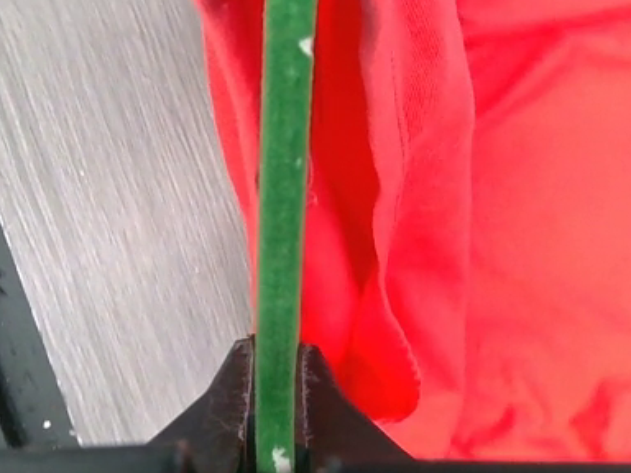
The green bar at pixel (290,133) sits 72 millimetres from the camera.
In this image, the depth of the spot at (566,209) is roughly 431 millimetres.
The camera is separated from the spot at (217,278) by 412 millimetres.
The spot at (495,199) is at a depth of 425 millimetres.
